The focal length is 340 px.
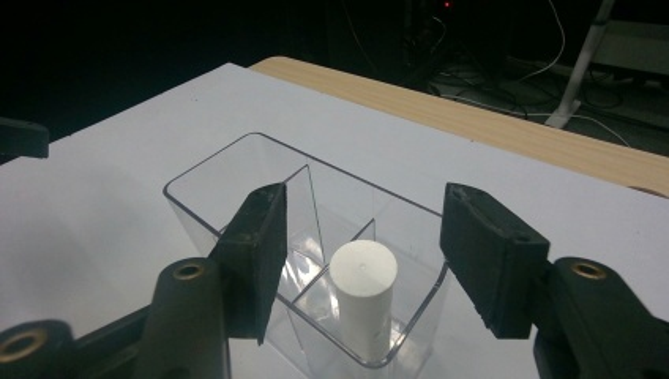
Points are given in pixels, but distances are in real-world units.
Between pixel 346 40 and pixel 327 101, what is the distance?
38.88 inches

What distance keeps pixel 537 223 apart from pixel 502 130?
0.476 ft

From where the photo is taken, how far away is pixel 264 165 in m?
0.199

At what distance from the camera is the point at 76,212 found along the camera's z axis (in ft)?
1.026

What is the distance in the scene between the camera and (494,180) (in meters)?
0.289

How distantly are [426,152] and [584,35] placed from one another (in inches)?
60.12

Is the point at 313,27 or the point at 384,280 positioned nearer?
the point at 384,280

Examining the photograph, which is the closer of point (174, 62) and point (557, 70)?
point (174, 62)

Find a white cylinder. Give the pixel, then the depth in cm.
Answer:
[363,294], 12.4 cm

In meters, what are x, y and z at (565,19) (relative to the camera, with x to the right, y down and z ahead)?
(0.952, -0.698, 1.389)

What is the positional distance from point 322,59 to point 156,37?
64.1 cm

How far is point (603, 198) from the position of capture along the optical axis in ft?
0.856

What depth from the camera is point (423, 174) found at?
30.9 cm

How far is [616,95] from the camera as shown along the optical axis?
142.7 cm

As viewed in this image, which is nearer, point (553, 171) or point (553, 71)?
point (553, 171)

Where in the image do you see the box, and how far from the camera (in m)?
(239, 168), 0.191 m

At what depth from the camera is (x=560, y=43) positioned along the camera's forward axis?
1451 mm

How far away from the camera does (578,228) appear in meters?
0.244

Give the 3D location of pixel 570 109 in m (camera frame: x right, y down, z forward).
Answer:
(0.930, -0.316, 1.331)
